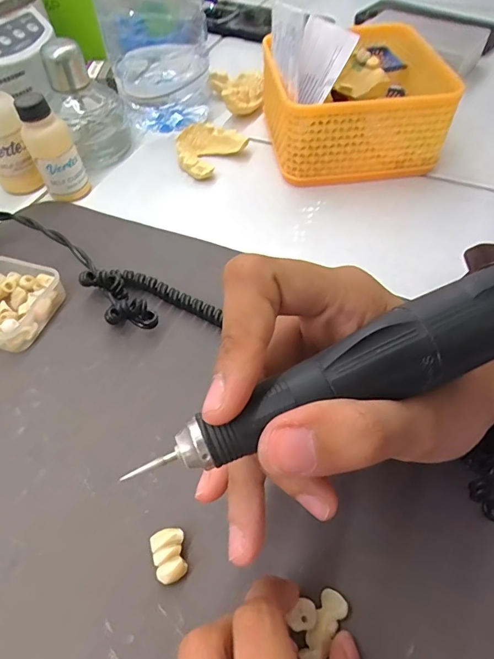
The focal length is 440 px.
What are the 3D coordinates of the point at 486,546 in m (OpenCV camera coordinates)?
(0.102, 0.093, 0.186)

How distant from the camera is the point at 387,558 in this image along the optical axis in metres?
0.186

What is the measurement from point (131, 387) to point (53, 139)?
0.196 m

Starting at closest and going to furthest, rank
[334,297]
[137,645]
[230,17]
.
[334,297] < [137,645] < [230,17]

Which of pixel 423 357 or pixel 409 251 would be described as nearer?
pixel 423 357

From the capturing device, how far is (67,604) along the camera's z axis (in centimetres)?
17.6

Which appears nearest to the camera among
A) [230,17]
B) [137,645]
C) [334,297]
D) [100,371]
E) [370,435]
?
[370,435]

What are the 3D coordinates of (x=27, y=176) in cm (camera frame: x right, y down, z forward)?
(-16.9, -11.8, 33.6)

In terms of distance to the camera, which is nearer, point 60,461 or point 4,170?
point 60,461

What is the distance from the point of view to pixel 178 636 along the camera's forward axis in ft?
0.553

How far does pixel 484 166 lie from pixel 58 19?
437 mm

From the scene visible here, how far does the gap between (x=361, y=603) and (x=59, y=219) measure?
0.308 metres

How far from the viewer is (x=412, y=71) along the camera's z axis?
1.237ft

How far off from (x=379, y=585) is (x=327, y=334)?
0.114 metres

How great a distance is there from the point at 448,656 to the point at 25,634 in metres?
0.166

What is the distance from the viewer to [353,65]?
34.6 centimetres

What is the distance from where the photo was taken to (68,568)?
183 mm

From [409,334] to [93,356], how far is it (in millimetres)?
186

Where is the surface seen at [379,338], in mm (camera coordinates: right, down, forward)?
(38, 2, 127)

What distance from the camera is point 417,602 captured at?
17.8cm

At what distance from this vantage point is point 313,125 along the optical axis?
1.003 ft

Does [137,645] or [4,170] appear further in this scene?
[4,170]

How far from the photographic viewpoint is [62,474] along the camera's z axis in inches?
8.28
